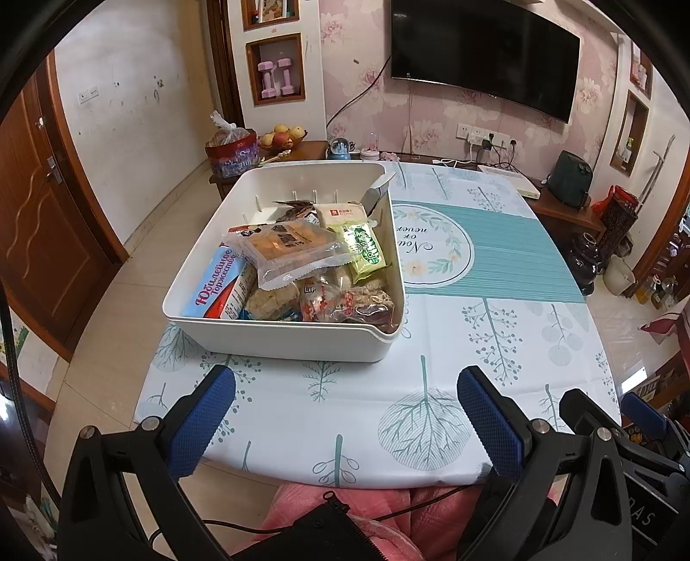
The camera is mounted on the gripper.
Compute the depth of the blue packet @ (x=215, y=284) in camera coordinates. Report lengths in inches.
10.5 inches
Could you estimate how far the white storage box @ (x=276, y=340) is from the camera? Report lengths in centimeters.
24.0 centimeters
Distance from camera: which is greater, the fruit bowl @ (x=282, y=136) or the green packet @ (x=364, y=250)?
The fruit bowl
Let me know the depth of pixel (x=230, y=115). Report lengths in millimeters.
2199 millimeters
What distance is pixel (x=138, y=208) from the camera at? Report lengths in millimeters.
1534 millimeters
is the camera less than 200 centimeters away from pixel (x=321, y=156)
Yes
